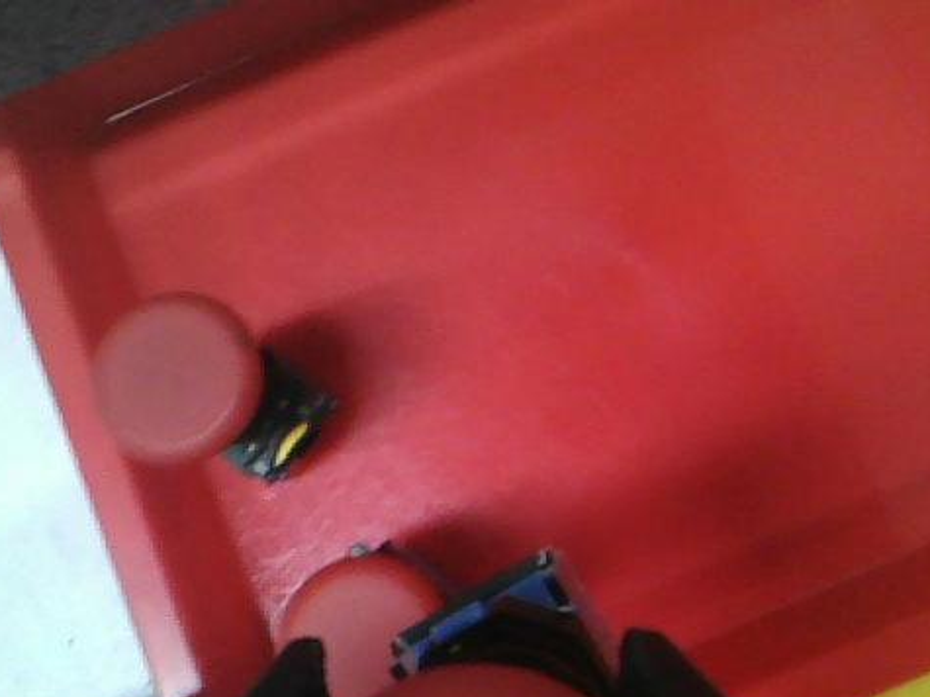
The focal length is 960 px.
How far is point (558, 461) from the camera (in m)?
0.281
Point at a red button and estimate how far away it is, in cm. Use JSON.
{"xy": [179, 371], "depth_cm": 21.4}
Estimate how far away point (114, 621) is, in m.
0.287
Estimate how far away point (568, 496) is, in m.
0.280
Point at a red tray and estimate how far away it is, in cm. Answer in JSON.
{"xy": [709, 298], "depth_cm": 28.4}
